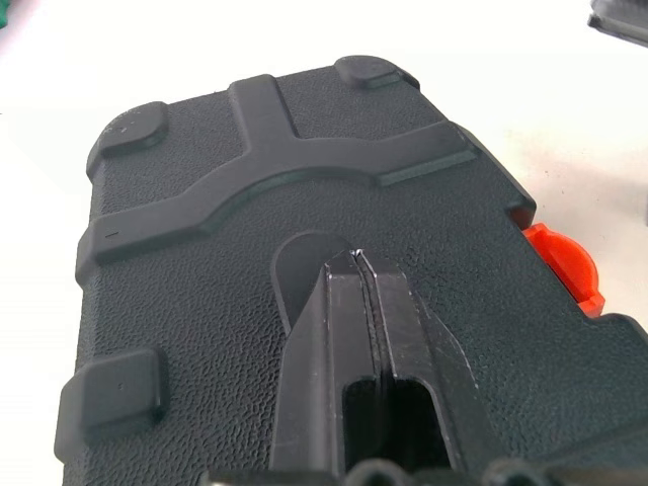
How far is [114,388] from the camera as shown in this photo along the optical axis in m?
0.089

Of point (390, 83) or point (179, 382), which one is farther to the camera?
point (390, 83)

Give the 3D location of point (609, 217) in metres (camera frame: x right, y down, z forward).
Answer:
(0.131, -0.013, 0.183)

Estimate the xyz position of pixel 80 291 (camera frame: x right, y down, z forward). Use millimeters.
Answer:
(-102, 19, 167)

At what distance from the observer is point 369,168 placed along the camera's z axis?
11.8 cm

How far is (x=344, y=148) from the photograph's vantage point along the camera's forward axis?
12.3 cm

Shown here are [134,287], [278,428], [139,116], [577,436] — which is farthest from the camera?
[139,116]

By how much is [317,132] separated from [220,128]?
3.4 centimetres

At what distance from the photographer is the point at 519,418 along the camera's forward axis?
8.3cm

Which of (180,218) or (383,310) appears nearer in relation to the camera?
(383,310)

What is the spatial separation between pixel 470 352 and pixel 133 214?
97mm

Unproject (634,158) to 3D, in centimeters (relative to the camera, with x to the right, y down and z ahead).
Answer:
(15.9, -4.5, 20.4)

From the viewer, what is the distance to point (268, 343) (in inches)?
3.72

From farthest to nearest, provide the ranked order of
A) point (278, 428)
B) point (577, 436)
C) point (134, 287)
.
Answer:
point (134, 287) → point (577, 436) → point (278, 428)

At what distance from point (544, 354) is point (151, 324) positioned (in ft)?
0.310

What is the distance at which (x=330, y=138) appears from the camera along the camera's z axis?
12.7 cm

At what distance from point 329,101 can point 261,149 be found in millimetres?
33

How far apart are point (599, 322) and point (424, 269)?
43 millimetres

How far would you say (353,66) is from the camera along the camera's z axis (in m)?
0.148

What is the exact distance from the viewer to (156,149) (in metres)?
0.136

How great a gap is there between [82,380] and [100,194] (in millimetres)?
62

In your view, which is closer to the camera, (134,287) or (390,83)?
(134,287)

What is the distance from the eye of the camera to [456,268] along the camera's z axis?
0.103 meters
